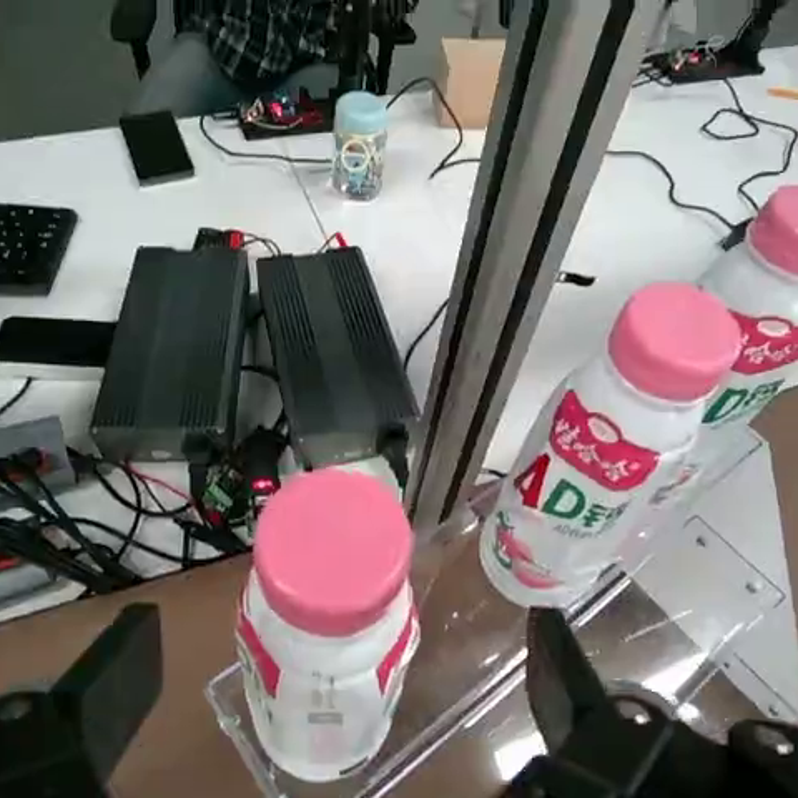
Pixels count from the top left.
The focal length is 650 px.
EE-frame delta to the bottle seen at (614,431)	4 inches right / 1 inch up / 3 inches forward
